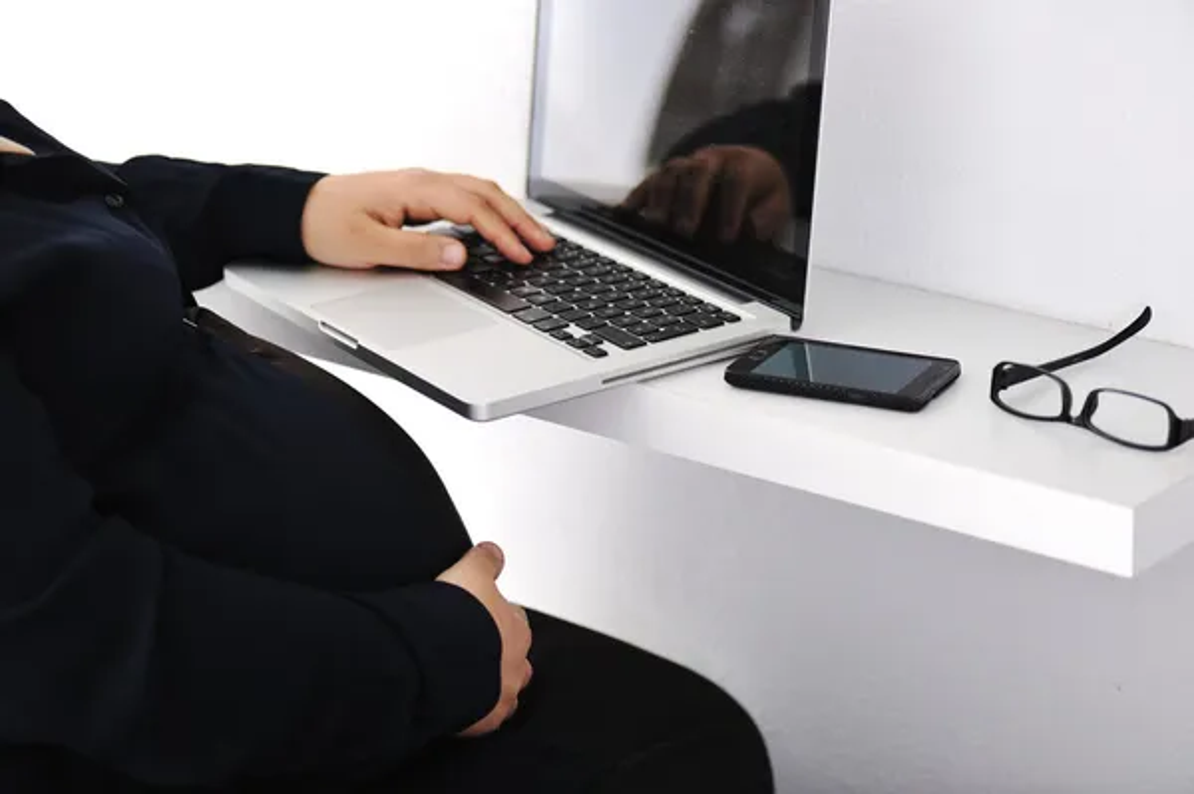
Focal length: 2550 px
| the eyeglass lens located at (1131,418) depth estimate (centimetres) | 149.2 |
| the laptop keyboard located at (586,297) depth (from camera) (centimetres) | 165.0 |
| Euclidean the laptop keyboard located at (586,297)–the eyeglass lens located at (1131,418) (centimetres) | 36.4 |
